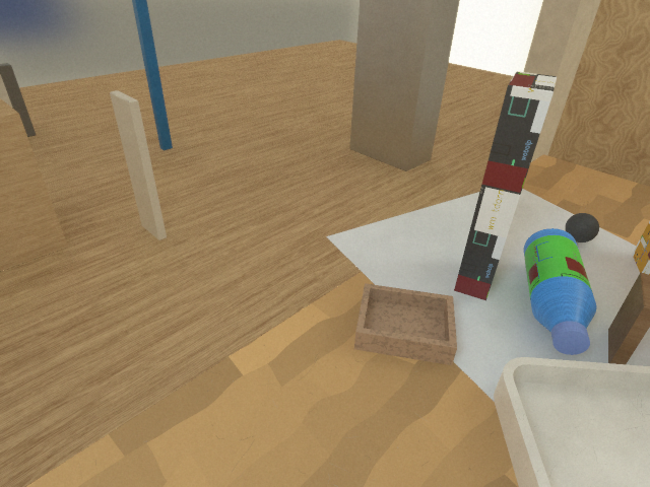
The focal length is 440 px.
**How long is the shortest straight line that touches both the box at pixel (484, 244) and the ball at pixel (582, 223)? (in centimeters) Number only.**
13.7

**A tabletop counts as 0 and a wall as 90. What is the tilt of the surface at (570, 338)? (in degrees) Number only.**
90

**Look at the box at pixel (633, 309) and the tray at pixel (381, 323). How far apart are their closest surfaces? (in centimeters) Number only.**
14.7

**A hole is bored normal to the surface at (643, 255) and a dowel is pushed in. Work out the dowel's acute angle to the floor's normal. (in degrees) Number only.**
90

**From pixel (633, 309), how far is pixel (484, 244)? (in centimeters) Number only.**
14.1

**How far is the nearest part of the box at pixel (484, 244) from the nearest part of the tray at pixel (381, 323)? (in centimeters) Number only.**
3.9

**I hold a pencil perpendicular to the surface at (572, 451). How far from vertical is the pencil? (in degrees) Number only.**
0

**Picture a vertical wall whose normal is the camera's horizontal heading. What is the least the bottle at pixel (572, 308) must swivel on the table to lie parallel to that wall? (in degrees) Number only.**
73

